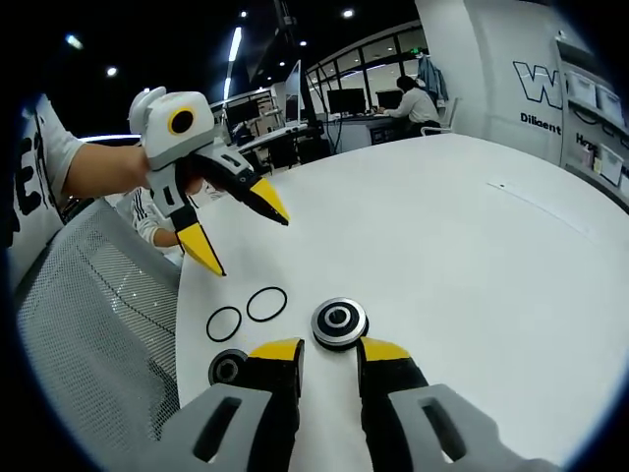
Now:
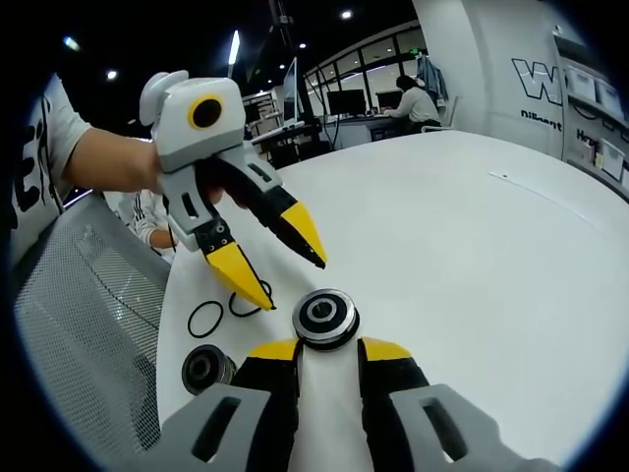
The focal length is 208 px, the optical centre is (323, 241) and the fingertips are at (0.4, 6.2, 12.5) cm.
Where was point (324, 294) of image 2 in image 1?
[339, 302]
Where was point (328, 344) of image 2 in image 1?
[341, 347]
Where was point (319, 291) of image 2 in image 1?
[334, 299]
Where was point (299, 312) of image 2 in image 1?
[317, 318]
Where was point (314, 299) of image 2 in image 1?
[331, 306]
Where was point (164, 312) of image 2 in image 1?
[179, 317]
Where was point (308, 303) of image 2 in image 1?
[325, 310]
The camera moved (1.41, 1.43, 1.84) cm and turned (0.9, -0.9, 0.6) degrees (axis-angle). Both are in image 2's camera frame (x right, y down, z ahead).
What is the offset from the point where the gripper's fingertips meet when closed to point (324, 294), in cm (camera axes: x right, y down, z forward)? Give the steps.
In image 1: (339, 302)
Lens distortion: small
Without the rotation = (339, 302) rotated by (-0.9, 0.9, -0.6) degrees = (343, 305)
Parallax in x = 343 − 324 = 19 px
Pixels from centre = 343 − 323 = 20 px
Depth = (focal length × move right − pixels from centre × move ahead) ÷ parallax = (208 × 1.41 − 20 × 1.84) ÷ 19 = (293.28 − 36.8) ÷ 19 = 256.48 ÷ 19 = 13.5 cm
Right of the camera = (x − centre x) × depth ÷ focal length = (324 − 323) × 13.5 ÷ 208 = 0.1 cm
Down from the camera = (y − centre y) × depth ÷ focal length = (294 − 241) × 13.5 ÷ 208 = 3.4 cm
Offset = (right, down, depth) − fingertips = (0.1, 3.4, 13.5) − (0.4, 6.2, 12.5) = (-0.3, -2.8, 1.0) cm
If I closed now, would that point be between the fingertips? no
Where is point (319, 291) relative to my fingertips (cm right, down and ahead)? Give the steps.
In image 1: (334, 299)
Lens distortion: small
Without the rotation = (334, 299) rotated by (-0.9, 0.9, -0.6) degrees = (338, 302)
Parallax in x = 338 − 319 = 19 px
Pixels from centre = 338 − 323 = 15 px
Depth = (focal length × move right − pixels from centre × move ahead) ÷ parallax = (208 × 1.41 − 15 × 1.84) ÷ 19 = (293.28 − 27.6) ÷ 19 = 265.68 ÷ 19 = 14.0 cm
Right of the camera = (x − centre x) × depth ÷ focal length = (319 − 323) × 14.0 ÷ 208 = -0.3 cm
Down from the camera = (y − centre y) × depth ÷ focal length = (291 − 241) × 14.0 ÷ 208 = 3.4 cm
Offset = (right, down, depth) − fingertips = (-0.3, 3.4, 14.0) − (0.4, 6.2, 12.5) = (-0.7, -2.8, 1.5) cm
If I closed now, would that point be between the fingertips? no
